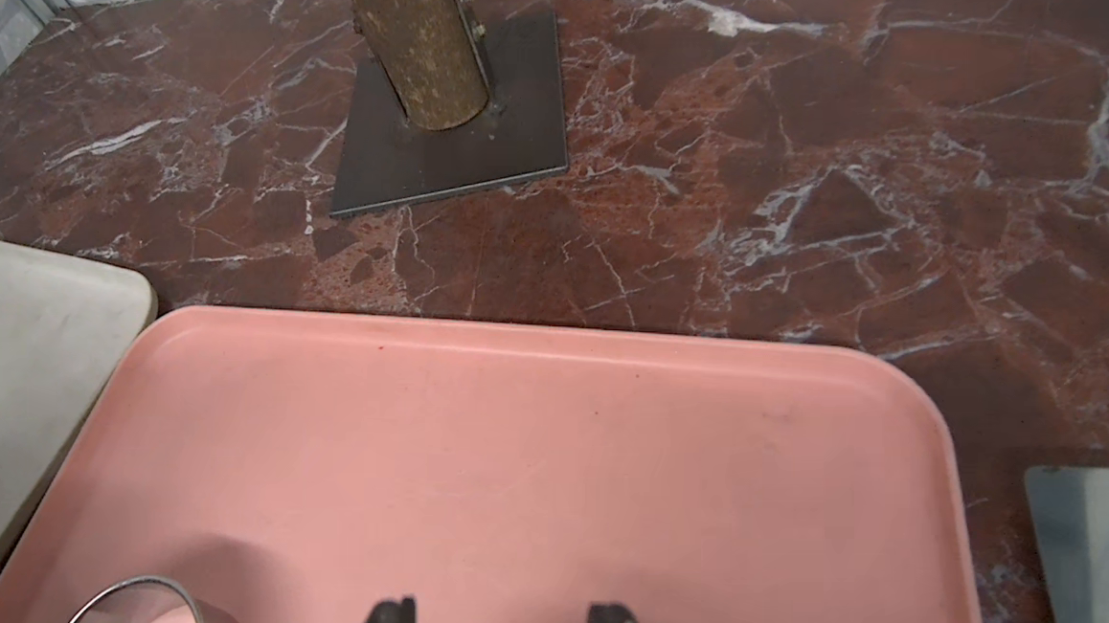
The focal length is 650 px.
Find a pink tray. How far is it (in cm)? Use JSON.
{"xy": [316, 464], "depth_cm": 29.4}
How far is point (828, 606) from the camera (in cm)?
21.3
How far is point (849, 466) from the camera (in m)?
0.235
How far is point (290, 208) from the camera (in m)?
0.402
